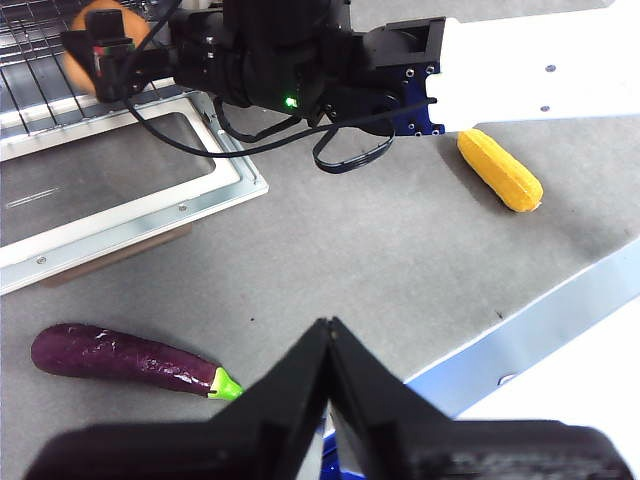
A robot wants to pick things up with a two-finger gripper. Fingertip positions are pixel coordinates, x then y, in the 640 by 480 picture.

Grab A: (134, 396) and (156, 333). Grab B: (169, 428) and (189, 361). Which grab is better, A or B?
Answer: A

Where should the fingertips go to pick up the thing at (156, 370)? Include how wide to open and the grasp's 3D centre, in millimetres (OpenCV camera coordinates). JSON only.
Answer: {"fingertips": [[132, 397], [153, 330]], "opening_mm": 58, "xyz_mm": [-160, 106, 396]}

